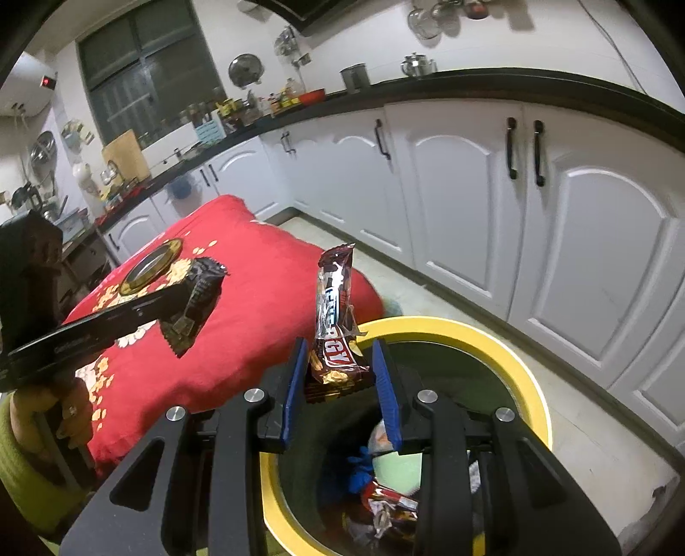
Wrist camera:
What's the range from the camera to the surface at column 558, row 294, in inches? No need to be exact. That's 17 inches.
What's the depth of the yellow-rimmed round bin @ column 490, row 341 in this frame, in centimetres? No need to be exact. Depth: 22 centimetres.
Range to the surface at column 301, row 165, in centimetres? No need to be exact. 125 centimetres or so.
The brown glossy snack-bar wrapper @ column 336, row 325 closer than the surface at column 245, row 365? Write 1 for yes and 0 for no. 1
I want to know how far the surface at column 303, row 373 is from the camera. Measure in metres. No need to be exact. The surface at column 303, row 373 sits about 0.10 metres away.
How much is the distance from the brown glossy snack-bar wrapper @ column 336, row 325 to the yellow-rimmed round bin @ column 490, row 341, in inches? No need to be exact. ~7 inches
